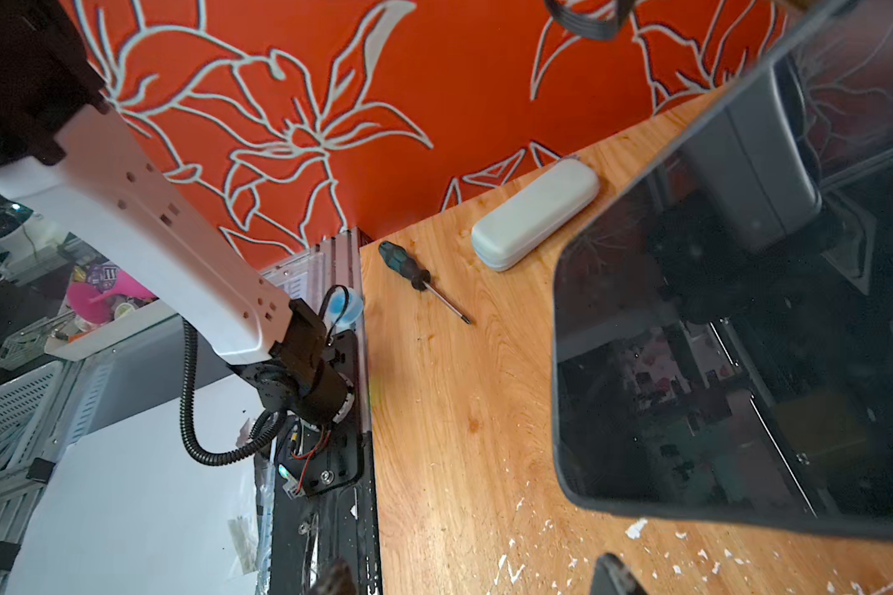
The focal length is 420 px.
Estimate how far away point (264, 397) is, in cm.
41.6
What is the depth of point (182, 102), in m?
0.531
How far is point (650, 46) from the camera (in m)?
0.607
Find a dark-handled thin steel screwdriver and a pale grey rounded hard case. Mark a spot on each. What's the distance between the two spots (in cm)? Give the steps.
Dark-handled thin steel screwdriver: pixel (423, 280), depth ≈ 56.7 cm
Pale grey rounded hard case: pixel (535, 222), depth ≈ 52.4 cm
Gap in the image plane ≈ 15.8 cm
Depth gap = 56.7 − 52.4 = 4.3 cm
Distance = √(gap in the image plane² + depth gap²) = √(15.8² + 4.3²) = 16.4 cm
